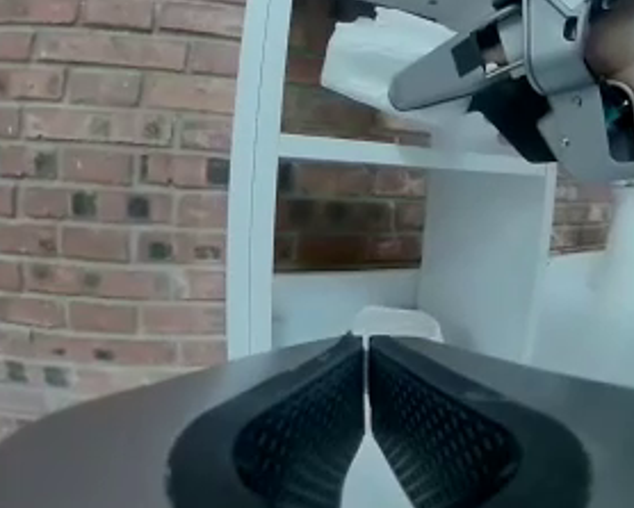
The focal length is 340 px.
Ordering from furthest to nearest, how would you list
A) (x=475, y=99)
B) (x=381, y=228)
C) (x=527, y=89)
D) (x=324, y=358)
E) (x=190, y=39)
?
(x=381, y=228) → (x=190, y=39) → (x=475, y=99) → (x=527, y=89) → (x=324, y=358)

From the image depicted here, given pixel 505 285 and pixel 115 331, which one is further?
pixel 115 331

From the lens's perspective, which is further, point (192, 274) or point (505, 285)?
point (192, 274)

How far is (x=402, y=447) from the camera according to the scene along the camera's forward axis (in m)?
0.099

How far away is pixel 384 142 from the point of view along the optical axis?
55.1cm

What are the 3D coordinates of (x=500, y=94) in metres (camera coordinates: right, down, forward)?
(0.119, -0.100, 0.186)

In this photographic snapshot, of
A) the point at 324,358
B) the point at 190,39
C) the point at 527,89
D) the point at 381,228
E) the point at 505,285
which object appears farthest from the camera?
the point at 381,228

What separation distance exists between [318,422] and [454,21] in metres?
0.506

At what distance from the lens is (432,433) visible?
8.5cm

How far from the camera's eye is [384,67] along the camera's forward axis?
0.694 feet

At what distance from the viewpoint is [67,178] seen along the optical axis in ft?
1.488

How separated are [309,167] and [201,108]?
187 mm

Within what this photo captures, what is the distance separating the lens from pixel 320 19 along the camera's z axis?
0.466 metres

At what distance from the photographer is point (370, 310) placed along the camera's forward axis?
37.0cm

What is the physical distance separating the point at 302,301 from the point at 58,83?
480 mm

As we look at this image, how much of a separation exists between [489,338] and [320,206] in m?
0.317

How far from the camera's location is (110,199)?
477 millimetres

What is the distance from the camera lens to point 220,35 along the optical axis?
1.459ft

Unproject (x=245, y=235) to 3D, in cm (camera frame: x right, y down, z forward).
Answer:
(-4.8, -1.1, 23.1)

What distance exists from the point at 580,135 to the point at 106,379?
69.4 cm

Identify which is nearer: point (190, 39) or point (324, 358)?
point (324, 358)

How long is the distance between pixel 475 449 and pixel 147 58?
56.3 cm

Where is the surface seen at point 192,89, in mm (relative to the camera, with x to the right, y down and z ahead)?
(-190, -234, 460)
